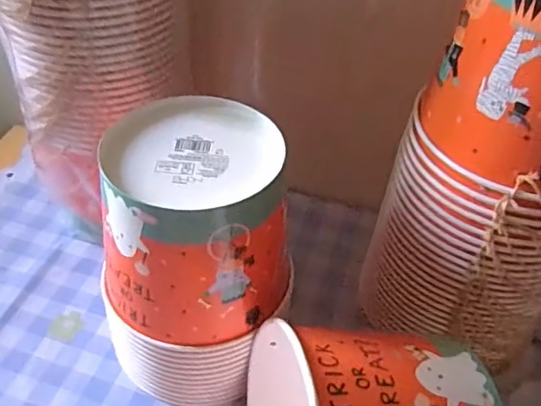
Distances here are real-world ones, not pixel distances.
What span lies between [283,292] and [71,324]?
0.223m

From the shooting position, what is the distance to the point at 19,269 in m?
0.576

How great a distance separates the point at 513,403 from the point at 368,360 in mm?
229

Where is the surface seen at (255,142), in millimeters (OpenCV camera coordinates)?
(-12, -45, 404)

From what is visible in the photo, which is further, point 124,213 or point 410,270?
point 410,270

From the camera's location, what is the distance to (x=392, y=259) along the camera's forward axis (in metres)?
0.518

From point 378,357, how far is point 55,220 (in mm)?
433

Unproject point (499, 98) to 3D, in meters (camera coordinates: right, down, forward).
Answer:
(0.144, -0.065, 0.352)

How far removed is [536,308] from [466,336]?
6.3 cm

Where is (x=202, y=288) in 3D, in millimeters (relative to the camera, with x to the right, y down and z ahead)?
(-49, 60, 381)

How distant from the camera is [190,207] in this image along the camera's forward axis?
346mm

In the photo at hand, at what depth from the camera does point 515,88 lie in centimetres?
34.2

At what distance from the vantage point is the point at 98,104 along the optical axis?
0.478 meters

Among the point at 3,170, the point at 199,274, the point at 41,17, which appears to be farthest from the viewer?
the point at 3,170

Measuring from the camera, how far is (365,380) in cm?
33.4

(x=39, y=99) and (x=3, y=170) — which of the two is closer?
(x=39, y=99)

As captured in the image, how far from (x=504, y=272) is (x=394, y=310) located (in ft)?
0.429

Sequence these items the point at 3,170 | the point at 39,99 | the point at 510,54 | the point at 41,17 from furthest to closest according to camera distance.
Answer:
the point at 3,170 → the point at 39,99 → the point at 41,17 → the point at 510,54

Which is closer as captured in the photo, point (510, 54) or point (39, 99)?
point (510, 54)

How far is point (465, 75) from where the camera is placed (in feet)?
1.221

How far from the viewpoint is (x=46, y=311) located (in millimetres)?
535

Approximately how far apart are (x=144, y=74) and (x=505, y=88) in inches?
11.62

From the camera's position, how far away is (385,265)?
0.529 metres
